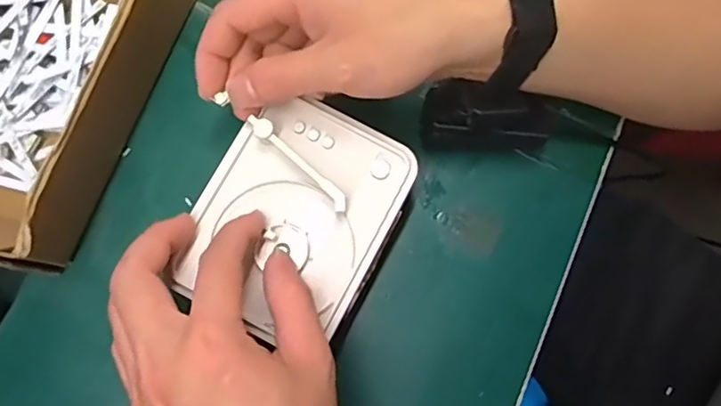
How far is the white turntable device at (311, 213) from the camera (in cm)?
30.9
